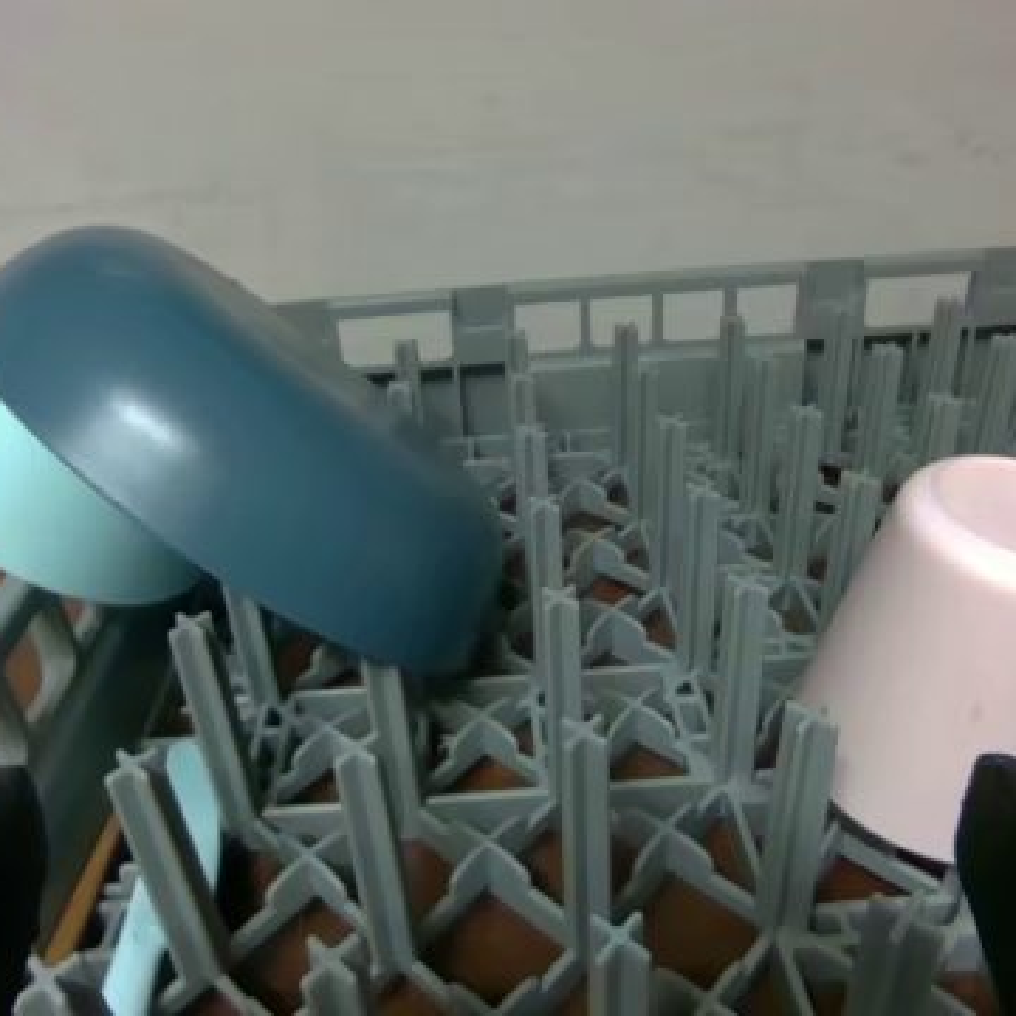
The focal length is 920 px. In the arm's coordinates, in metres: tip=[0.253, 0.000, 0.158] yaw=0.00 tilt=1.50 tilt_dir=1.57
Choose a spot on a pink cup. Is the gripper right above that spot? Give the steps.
Pink cup: pixel (983, 633)
Going straight down, the gripper lands: below the picture
Gap right in the picture ≈ 0.105 m
Gap up in the picture ≈ 0.098 m
Picture right, in the arm's axes = (cos(yaw), sin(yaw)) = (cos(0.00), sin(0.00)) = (1.000, 0.000)
Picture up, in the arm's axes = (-sin(yaw), cos(yaw)) = (0.000, 1.000)
Move = gap right * picture right + gap up * picture up = 0.105 * (1.000, 0.000) + 0.098 * (0.000, 1.000) = (0.105, 0.098) m
Target = tip + move = (0.253, 0.000) + (0.105, 0.098) = (0.358, 0.098) m
Distance to move = sqrt(0.105^2 + 0.098^2) = 0.144 m
Lined up (within 0.02 m)? 0.144 >= 0.02, so no
